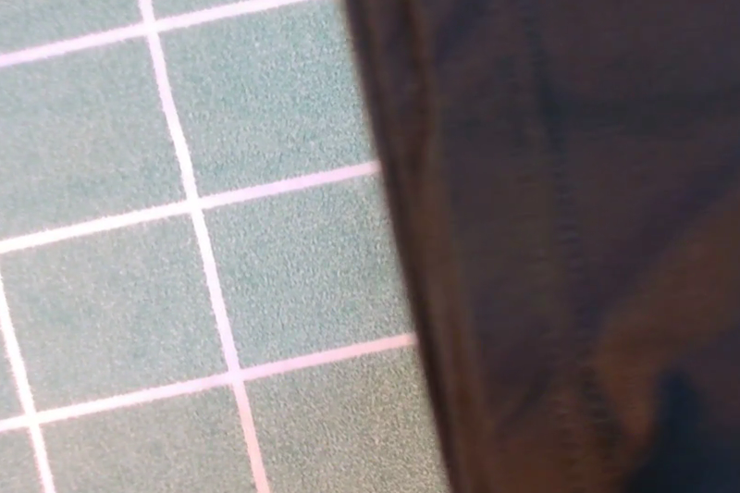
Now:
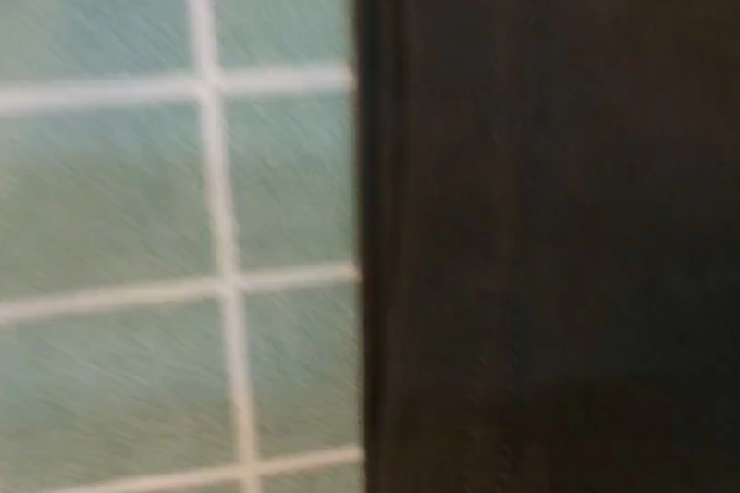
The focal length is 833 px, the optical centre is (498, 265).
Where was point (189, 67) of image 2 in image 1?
out of view
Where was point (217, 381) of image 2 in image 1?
[145, 99]
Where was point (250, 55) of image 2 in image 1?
out of view
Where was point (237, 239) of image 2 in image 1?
out of view
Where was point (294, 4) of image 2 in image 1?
out of view
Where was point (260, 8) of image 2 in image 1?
out of view
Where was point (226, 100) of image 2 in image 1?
out of view
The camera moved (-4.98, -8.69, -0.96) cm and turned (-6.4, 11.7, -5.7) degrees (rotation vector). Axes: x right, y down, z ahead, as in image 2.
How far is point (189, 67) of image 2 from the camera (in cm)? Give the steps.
Match in image 1: out of view, so can't triangulate
Depth by eye ≈ 15.6 cm
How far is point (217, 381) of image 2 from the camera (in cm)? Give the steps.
Match in image 1: (145, 99)
Lens distortion: small
Without the rotation = (145, 99) rotated by (6.4, -11.7, 5.7) degrees = (-68, -76)
Parallax in y = -76 − 381 = -457 px
Pixels from centre = -76 − 265 = -341 px
Depth = (focal length × move down − pixels from centre × move ahead) ÷ parallax = (833 × (-8.69) − (-341) × (-0.96)) ÷ (-457) = (-7238.77 − 327.36) ÷ (-457) = -7566.13 ÷ (-457) = 16.6 cm
